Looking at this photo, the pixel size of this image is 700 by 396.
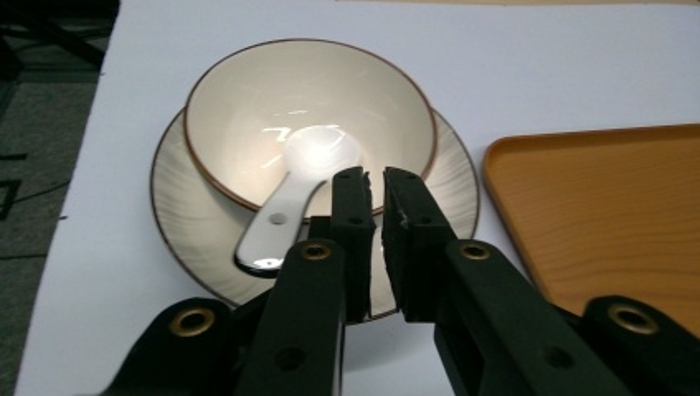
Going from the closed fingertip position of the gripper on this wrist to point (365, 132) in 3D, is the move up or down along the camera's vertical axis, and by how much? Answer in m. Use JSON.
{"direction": "up", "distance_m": 0.041}

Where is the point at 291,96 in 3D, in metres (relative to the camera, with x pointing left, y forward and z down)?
(0.034, 0.204, -0.058)

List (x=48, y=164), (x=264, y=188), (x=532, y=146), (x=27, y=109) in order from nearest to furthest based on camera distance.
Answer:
(x=264, y=188)
(x=532, y=146)
(x=48, y=164)
(x=27, y=109)

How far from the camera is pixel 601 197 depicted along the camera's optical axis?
25.4 cm

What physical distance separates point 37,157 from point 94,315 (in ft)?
3.73

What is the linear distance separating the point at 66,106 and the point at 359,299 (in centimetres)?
140.5

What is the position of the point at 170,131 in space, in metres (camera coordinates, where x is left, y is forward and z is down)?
(0.101, 0.201, -0.038)

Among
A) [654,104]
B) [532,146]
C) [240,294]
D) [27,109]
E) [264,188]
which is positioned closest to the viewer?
[240,294]

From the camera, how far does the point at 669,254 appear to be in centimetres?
23.4

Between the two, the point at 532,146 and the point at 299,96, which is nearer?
the point at 299,96

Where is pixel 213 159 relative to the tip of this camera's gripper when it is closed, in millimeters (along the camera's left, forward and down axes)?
(75, 60, -21)

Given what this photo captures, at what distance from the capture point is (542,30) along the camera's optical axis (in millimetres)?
381

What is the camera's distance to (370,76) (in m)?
0.20

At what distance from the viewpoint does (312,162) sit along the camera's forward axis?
0.661 ft

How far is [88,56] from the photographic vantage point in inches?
46.67

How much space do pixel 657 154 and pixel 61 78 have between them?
1.54 m

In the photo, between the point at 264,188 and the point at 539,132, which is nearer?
the point at 264,188

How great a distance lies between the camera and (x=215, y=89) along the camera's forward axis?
175mm

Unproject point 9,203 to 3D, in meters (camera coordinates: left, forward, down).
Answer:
(0.874, 0.912, 0.014)

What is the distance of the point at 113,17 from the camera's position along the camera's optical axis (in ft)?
4.51

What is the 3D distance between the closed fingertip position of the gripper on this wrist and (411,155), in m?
0.07

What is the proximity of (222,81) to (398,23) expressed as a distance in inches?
9.09

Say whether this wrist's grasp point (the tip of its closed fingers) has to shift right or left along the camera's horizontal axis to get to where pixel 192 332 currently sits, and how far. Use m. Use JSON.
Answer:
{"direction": "left", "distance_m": 0.035}

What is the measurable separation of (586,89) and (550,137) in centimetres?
10.7

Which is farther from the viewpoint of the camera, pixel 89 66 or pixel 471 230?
pixel 89 66

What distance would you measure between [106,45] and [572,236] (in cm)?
159.4

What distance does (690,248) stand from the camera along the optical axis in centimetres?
24.0
